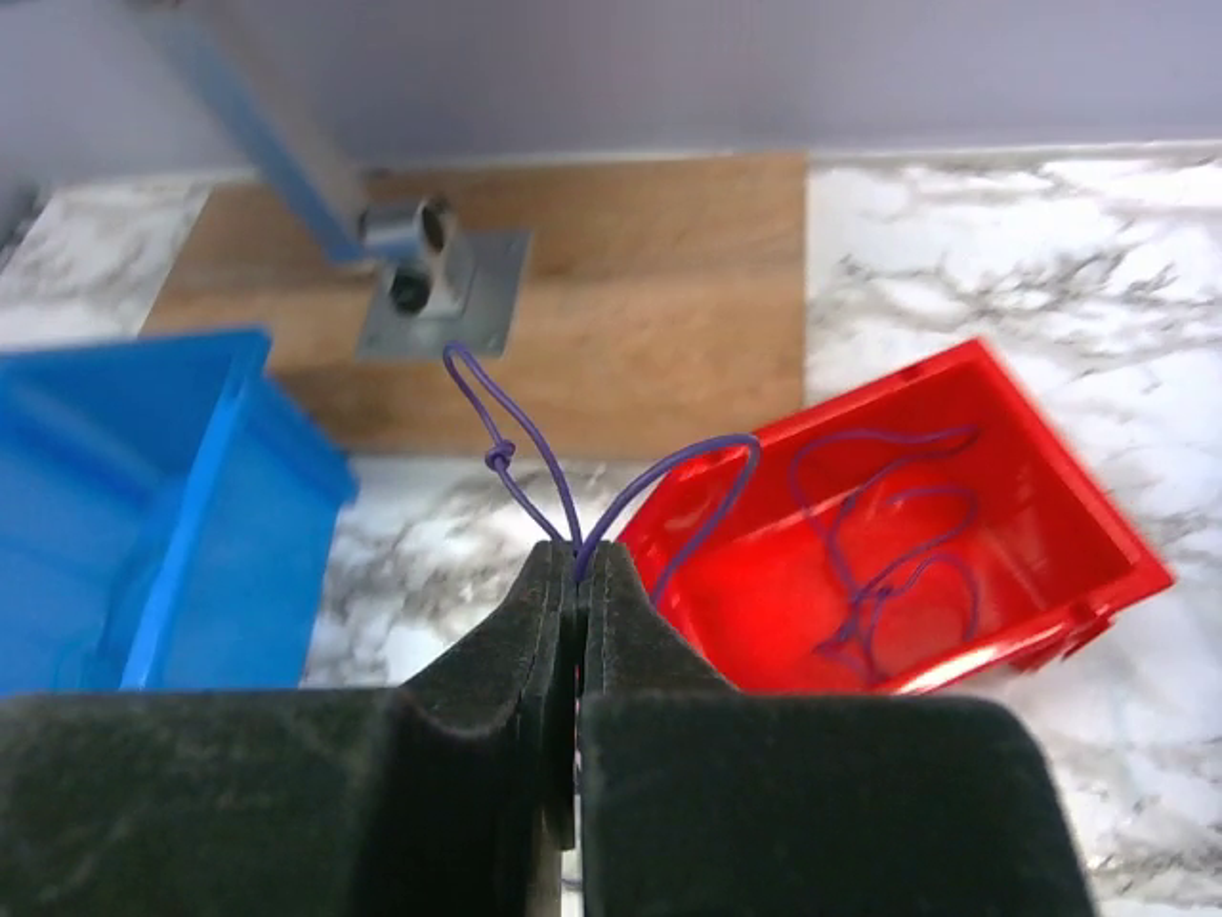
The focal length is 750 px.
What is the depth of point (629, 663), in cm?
8.5
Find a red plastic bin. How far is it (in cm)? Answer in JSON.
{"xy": [1058, 562], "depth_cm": 30.5}
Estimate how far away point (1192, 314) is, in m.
0.39
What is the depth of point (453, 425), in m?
0.42
